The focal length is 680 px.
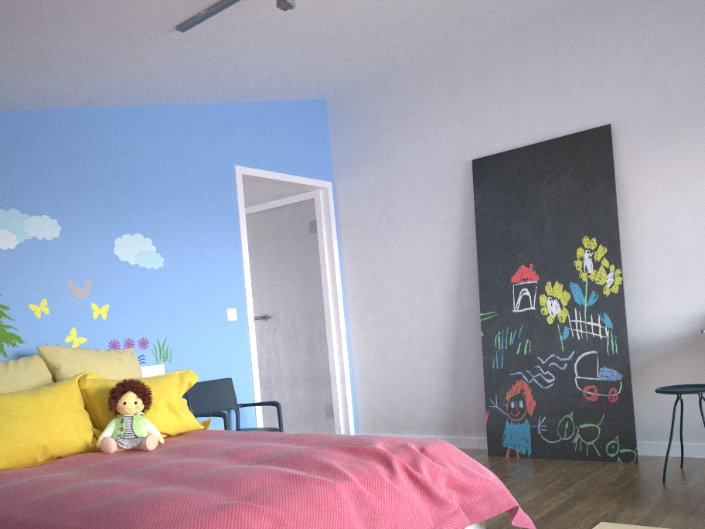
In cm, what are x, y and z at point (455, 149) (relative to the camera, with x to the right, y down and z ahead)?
(74, -82, 493)

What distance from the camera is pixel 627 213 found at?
4170mm

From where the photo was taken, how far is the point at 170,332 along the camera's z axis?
13.8 feet

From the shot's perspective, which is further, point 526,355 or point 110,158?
point 526,355

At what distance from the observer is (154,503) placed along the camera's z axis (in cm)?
189

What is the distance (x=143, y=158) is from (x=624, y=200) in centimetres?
295

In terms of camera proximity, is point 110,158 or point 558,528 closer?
point 558,528

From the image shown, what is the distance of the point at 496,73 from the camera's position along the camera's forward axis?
15.6 ft

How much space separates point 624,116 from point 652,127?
0.19 metres

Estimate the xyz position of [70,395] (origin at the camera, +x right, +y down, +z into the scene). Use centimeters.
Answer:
(-124, 58, 300)

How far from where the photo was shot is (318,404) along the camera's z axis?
5.54m

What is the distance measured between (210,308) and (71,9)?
233 cm

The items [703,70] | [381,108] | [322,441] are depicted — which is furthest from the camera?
[381,108]

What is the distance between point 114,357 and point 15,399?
2.46 feet

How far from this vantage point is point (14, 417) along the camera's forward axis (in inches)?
109

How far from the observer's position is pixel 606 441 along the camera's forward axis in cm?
399

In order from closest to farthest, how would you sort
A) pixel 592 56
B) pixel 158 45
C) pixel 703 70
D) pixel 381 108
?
pixel 158 45, pixel 703 70, pixel 592 56, pixel 381 108

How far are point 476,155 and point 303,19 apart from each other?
1921mm

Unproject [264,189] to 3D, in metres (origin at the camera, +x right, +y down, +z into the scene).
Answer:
(-0.78, -0.67, 6.16)

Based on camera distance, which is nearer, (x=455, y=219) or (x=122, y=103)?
(x=122, y=103)

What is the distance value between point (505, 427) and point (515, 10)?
2.59 m

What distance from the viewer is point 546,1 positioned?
13.6ft

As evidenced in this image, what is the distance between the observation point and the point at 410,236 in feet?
16.9
